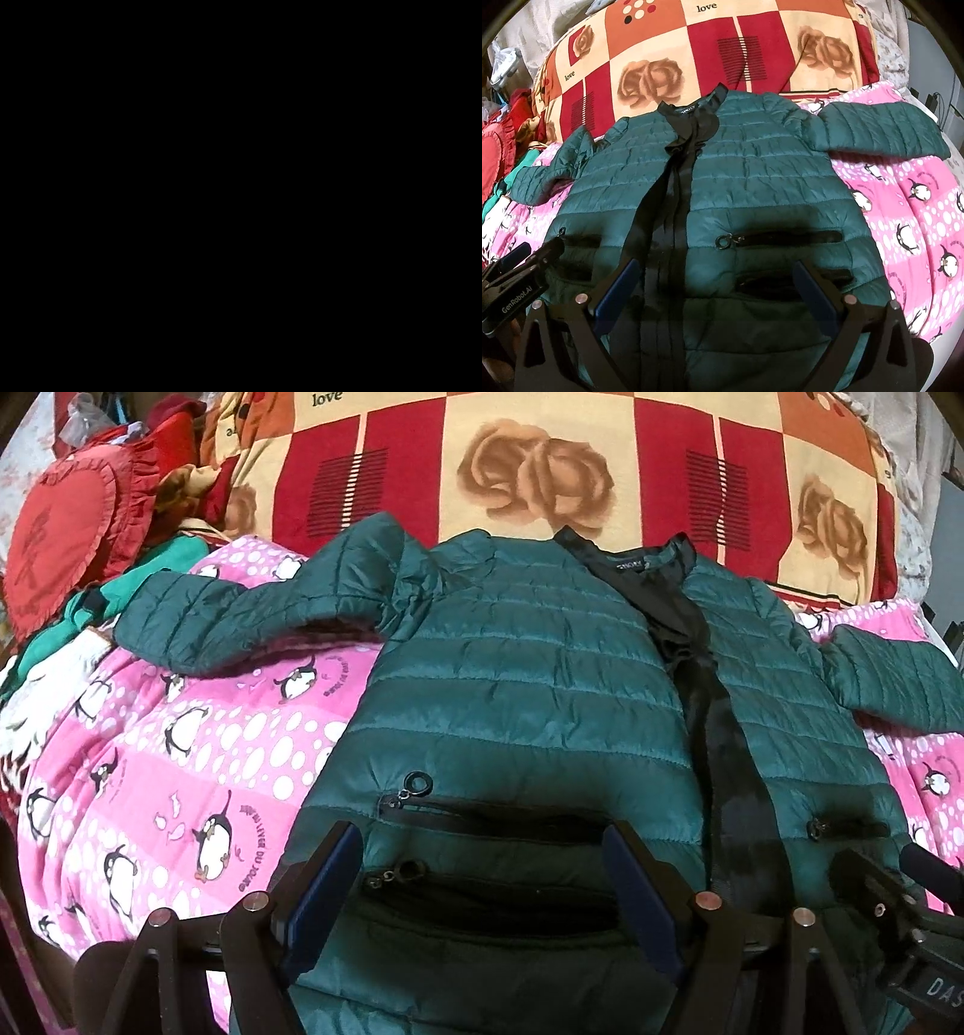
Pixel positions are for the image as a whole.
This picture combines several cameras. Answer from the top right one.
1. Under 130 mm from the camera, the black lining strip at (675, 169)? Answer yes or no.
no
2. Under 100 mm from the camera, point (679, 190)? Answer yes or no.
no
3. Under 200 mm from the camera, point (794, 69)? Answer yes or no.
no
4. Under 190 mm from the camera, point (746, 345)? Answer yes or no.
yes
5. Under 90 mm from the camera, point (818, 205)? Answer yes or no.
no
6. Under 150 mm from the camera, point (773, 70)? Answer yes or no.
no
